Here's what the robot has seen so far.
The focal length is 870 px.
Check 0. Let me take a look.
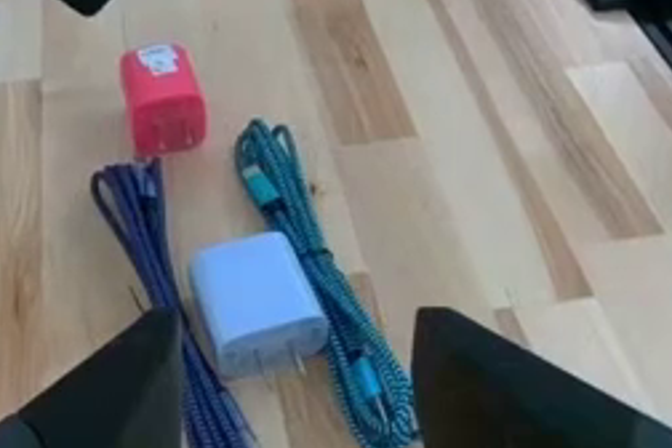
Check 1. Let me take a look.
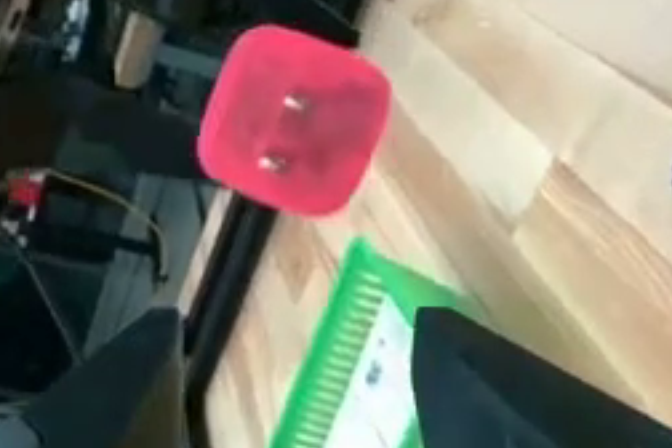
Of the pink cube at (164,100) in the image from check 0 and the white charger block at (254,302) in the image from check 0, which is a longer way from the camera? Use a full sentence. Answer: Given the pink cube at (164,100) in the image from check 0 and the white charger block at (254,302) in the image from check 0, the farther one from the lens is the pink cube.
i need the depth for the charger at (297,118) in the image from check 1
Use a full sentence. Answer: The range from the camera to the charger at (297,118) in the image from check 1 is 7 in.
